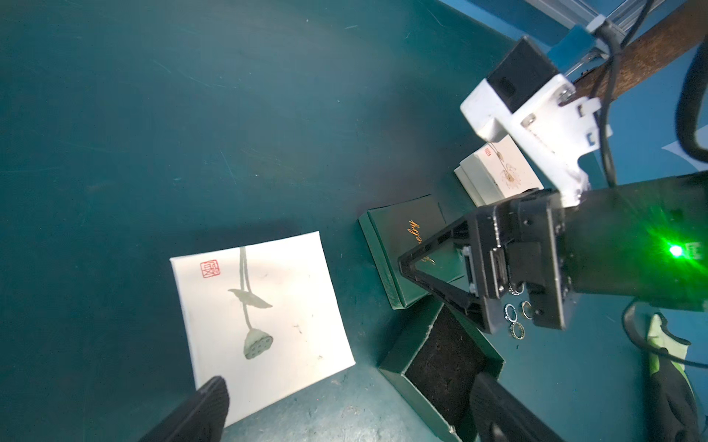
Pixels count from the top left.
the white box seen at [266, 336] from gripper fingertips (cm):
6.6
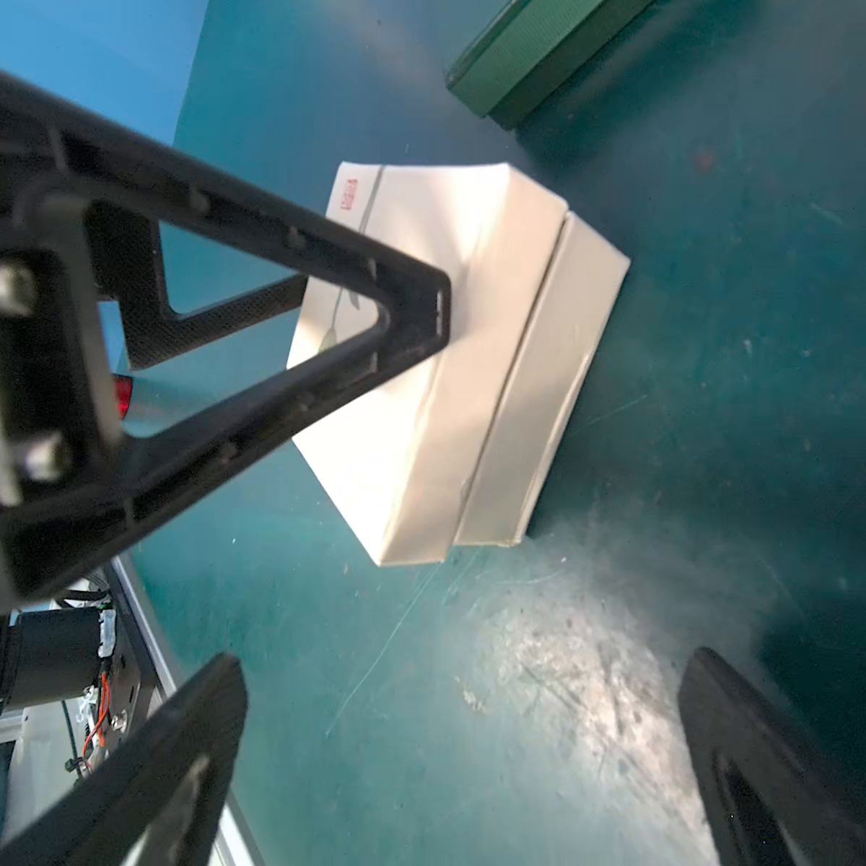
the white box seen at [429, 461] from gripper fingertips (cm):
5.0
